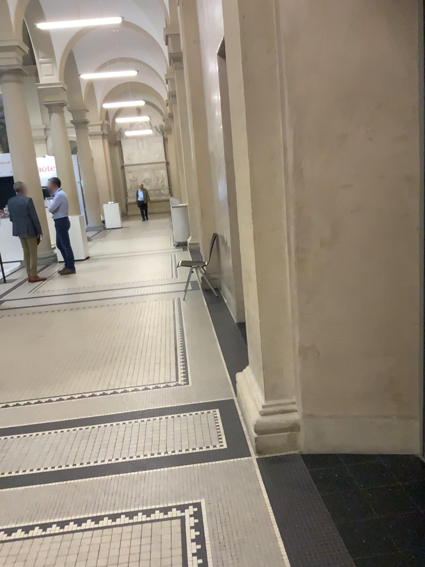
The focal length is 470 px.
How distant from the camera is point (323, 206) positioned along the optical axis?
2322 millimetres

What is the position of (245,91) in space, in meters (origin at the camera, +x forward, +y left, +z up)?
(2.34, -0.16, 0.94)

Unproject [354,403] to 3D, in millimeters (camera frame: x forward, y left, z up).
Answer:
(2523, -752, -647)

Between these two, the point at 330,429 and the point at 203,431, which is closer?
the point at 330,429

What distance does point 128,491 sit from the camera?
239 centimetres

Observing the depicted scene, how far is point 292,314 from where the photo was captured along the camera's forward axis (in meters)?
2.52

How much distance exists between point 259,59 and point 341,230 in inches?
36.3

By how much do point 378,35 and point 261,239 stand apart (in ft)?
3.53

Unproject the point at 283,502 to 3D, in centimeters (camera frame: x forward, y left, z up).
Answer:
(221, -33, -103)

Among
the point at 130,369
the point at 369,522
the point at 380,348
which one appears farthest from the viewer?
the point at 130,369

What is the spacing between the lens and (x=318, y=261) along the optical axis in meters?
2.38

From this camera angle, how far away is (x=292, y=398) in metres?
2.67

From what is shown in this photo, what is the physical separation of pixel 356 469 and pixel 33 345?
3.52 m

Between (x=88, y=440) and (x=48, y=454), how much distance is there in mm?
240

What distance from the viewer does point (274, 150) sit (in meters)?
2.39

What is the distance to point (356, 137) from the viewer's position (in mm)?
2232

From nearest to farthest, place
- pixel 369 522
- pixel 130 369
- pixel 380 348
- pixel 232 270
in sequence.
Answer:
pixel 369 522 → pixel 380 348 → pixel 130 369 → pixel 232 270

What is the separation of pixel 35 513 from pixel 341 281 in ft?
6.18

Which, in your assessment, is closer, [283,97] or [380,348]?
[283,97]

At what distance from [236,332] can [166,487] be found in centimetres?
227

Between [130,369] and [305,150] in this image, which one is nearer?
[305,150]

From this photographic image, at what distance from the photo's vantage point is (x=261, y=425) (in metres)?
2.64

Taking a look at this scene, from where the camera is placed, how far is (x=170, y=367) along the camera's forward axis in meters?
3.99
